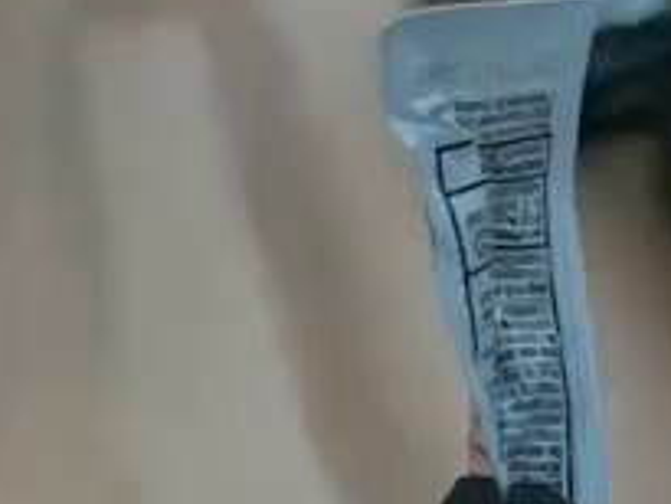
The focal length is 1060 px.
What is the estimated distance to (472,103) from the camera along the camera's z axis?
0.114 meters

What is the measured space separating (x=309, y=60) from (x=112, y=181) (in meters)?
0.099

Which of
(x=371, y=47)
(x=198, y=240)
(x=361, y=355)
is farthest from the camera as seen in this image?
(x=371, y=47)

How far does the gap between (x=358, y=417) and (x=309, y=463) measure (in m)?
0.020

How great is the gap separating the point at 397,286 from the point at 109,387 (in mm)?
92

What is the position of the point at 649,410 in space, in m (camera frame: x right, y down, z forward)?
(0.088, 0.044, 0.291)

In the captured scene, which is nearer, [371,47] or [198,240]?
[198,240]

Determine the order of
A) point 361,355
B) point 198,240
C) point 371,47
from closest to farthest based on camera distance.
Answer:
point 361,355 → point 198,240 → point 371,47

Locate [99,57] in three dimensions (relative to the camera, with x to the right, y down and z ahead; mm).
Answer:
(-92, -76, 436)

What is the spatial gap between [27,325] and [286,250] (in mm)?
82

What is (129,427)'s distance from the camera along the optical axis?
11.61 inches

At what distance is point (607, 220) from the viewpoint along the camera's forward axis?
0.350 meters

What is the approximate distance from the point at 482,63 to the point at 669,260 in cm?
23.9

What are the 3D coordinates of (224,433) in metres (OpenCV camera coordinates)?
(-0.030, 0.050, 0.292)

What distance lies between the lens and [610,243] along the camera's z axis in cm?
34.2

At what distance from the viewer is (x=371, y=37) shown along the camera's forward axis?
1.444 ft

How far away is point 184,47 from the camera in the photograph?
43.9cm

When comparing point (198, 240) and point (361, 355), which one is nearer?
point (361, 355)

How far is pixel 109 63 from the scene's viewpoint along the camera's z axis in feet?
1.417

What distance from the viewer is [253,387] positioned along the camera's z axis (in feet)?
0.998

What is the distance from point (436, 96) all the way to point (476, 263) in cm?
1.8

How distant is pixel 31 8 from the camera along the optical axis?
1.527 ft
